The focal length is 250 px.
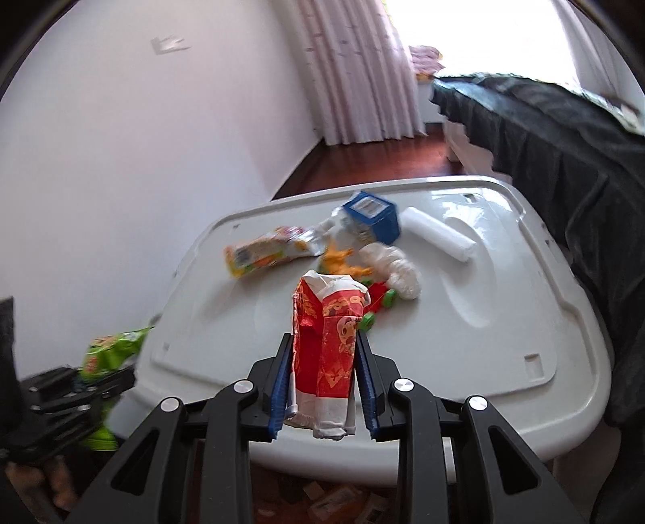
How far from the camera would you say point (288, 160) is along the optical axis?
135.7 centimetres

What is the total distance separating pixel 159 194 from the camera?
1.932 feet

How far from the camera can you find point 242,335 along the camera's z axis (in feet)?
0.92

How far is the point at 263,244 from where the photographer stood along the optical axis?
0.33m

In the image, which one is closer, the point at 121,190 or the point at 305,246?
the point at 305,246

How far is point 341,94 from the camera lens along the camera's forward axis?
1.51 meters

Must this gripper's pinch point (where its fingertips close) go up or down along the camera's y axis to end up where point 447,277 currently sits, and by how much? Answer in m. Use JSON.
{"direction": "up", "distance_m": 0.039}

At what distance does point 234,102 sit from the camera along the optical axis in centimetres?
86.4

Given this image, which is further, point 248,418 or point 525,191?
point 525,191

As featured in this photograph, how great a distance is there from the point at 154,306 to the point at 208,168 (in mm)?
624

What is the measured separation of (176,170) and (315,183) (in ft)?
3.08

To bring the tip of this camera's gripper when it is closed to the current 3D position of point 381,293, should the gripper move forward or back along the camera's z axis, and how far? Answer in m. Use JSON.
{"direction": "forward", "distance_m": 0.122}

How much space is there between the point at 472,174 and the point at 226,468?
110.7 cm

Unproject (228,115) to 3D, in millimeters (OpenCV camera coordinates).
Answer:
(-420, -706, 839)

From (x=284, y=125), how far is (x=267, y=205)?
1137 millimetres

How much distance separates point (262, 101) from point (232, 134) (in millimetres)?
388

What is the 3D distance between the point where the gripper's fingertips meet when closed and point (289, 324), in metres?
0.15

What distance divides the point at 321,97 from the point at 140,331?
202.5 cm

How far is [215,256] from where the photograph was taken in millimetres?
429

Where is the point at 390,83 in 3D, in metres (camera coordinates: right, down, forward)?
(0.477, -1.451, 1.362)

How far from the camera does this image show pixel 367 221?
0.953 ft

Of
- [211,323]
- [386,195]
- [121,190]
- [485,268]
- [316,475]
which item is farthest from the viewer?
[121,190]

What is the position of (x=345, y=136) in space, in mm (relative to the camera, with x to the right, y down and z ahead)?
(160, -1159, 1776)

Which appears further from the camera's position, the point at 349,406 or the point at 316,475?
the point at 316,475

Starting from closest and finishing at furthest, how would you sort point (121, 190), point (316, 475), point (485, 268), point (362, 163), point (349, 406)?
point (349, 406)
point (316, 475)
point (485, 268)
point (121, 190)
point (362, 163)

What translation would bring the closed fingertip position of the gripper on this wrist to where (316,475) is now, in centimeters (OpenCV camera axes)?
(-0.9, 12.6, 2.8)

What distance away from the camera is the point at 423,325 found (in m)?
0.23
